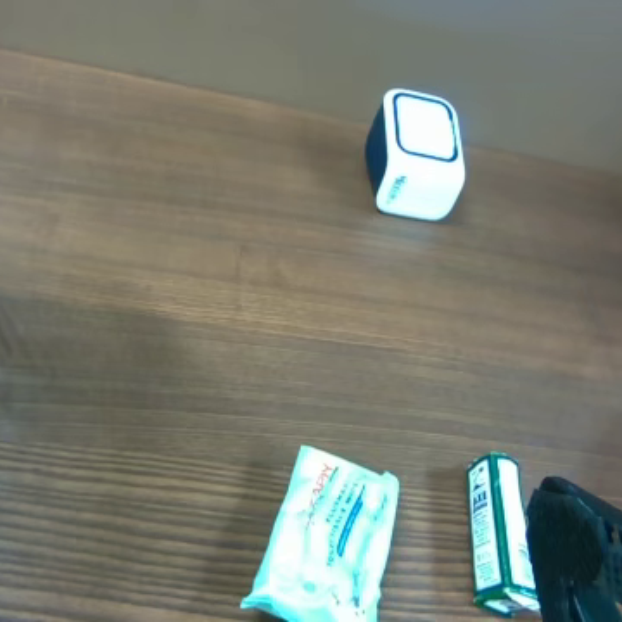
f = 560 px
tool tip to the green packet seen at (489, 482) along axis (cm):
22
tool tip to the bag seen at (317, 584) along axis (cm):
14
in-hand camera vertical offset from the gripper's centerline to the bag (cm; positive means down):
20
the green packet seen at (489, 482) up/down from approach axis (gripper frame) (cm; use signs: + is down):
20
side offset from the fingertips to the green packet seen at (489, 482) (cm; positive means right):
17
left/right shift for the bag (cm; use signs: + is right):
4
